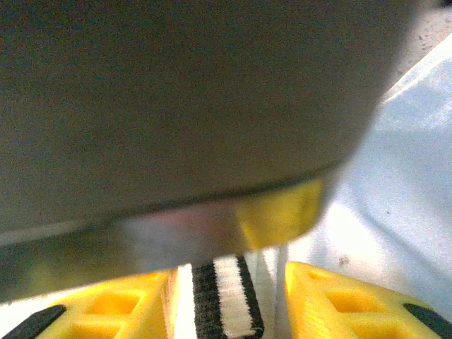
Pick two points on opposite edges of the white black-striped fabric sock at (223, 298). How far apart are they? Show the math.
True span ~ 2.3 cm
Edges: (194, 300), (255, 296)
Apparent span = sqrt((255 - 194)**2 + (300 - 296)**2) = 61 px
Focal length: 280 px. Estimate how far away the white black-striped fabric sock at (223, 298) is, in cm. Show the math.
Depth = focal length * true span / apparent span = 280 * 2.3 / 61 = 10.6 cm
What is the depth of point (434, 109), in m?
0.134
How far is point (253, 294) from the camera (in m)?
0.099
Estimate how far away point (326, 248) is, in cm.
11.8
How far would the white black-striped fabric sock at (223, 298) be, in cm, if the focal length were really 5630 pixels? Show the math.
Depth = focal length * true span / apparent span = 5630 * 2.3 / 61 = 212.3 cm
